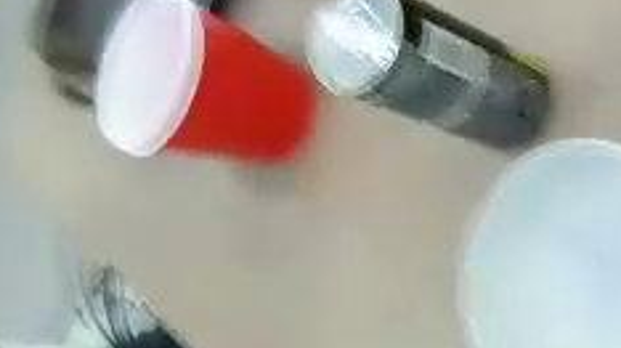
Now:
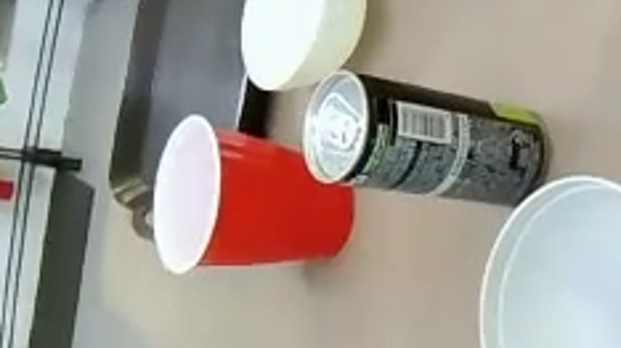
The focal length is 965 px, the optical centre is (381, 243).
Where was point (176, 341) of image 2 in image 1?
[82, 217]
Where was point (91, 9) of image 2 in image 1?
out of view
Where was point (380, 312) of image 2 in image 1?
[331, 229]
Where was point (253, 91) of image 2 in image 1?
out of view
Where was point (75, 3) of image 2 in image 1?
out of view
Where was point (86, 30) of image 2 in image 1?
out of view
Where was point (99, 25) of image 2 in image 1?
out of view
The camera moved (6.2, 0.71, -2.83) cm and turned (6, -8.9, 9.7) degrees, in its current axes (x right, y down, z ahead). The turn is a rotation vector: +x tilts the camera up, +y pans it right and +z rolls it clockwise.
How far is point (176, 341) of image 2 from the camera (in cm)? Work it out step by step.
Match in image 1: (82, 217)
Lens distortion: too large to triangulate
Estimated depth ≈ 83.7 cm
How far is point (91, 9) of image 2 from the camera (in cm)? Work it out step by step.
Match in image 1: out of view, so can't triangulate
Estimated depth ≈ 391.1 cm
